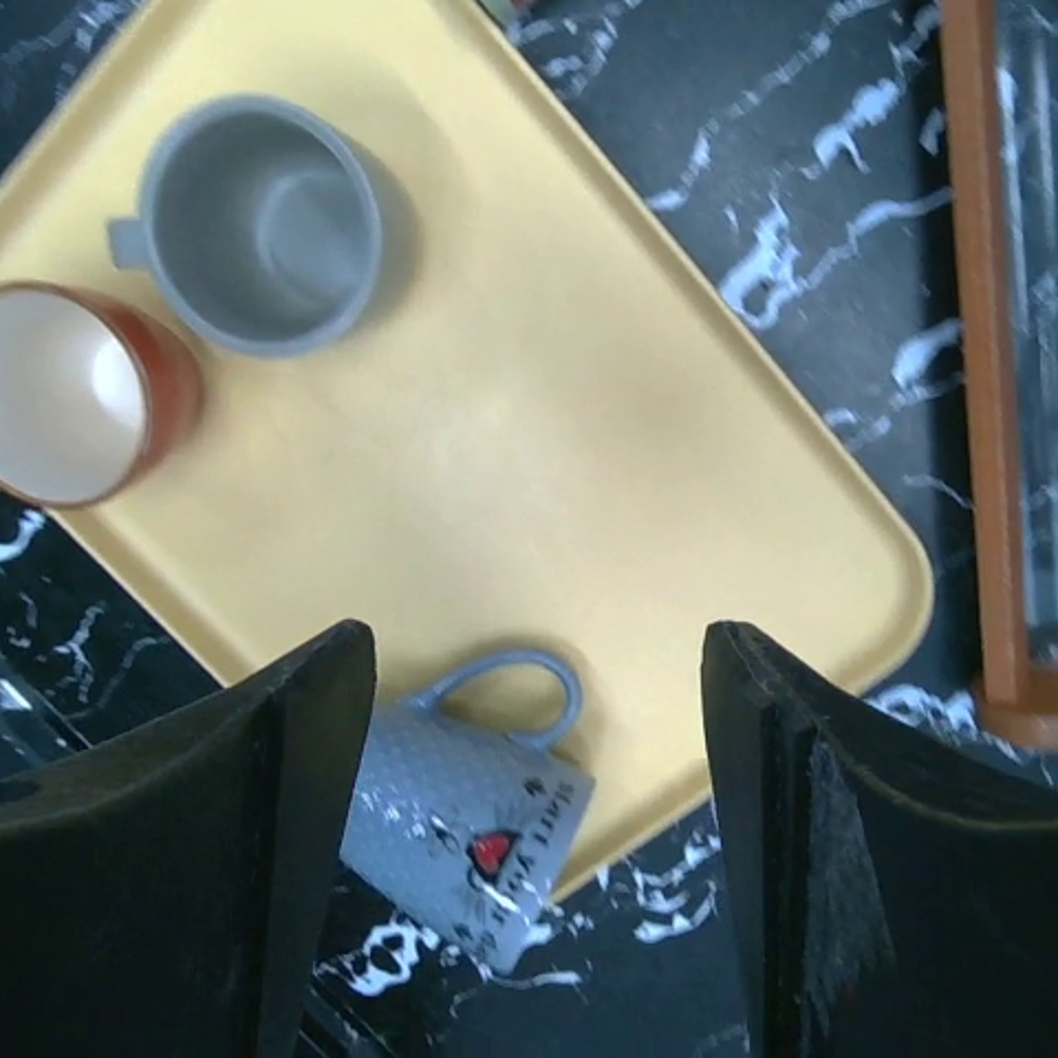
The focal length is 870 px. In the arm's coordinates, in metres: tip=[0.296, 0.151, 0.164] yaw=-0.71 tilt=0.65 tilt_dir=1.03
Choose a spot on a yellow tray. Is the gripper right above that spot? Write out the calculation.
Yellow tray: pixel (554, 452)
Going straight down, the gripper lands at: (601, 483)
Error right in the picture ≈ -0.016 m
Error up in the picture ≈ 0.010 m
Picture right, in the arm's axes = (cos(yaw), sin(yaw)) = (cos(-0.71), sin(-0.71)) = (0.758, -0.652)
Picture up, in the arm's axes = (-sin(yaw), cos(yaw)) = (0.652, 0.758)
Move = error right × picture right + error up × picture up = -0.016 × (0.758, -0.652) + 0.010 × (0.652, 0.758) = (-0.006, 0.018) m
Target = tip + move = (0.296, 0.151) + (-0.006, 0.018) = (0.290, 0.169) m
Distance to move = √((-0.006)² + 0.018²) = 0.019 m
Lined up (within 0.02 m)? 0.019 < 0.02, so yes
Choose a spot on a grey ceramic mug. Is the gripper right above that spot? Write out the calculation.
Grey ceramic mug: pixel (256, 232)
Going straight down, the gripper lands at: (601, 483)
Error right in the picture ≈ -0.107 m
Error up in the picture ≈ 0.078 m
Picture right, in the arm's axes = (cos(yaw), sin(yaw)) = (cos(-0.71), sin(-0.71)) = (0.758, -0.652)
Picture up, in the arm's axes = (-sin(yaw), cos(yaw)) = (0.652, 0.758)
Move = error right × picture right + error up × picture up = -0.107 × (0.758, -0.652) + 0.078 × (0.652, 0.758) = (-0.030, 0.129) m
Target = tip + move = (0.296, 0.151) + (-0.030, 0.129) = (0.266, 0.280) m
Distance to move = √((-0.030)² + 0.129²) = 0.132 m
Lined up (within 0.02 m)? 0.132 ≥ 0.02, so no
